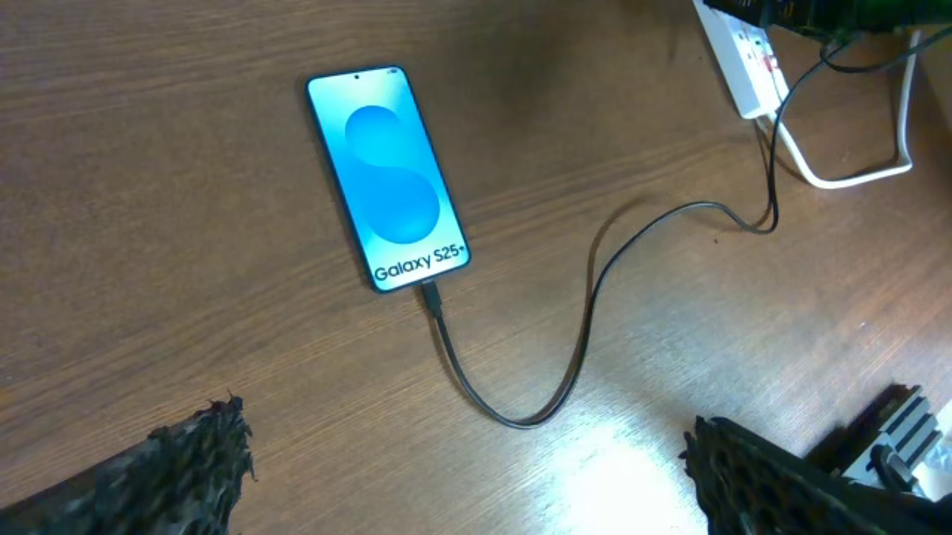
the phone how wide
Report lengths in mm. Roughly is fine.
Around 75 millimetres.

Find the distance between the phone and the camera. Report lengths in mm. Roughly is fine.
Around 344 millimetres.

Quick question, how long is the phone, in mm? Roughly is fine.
Around 159 millimetres.

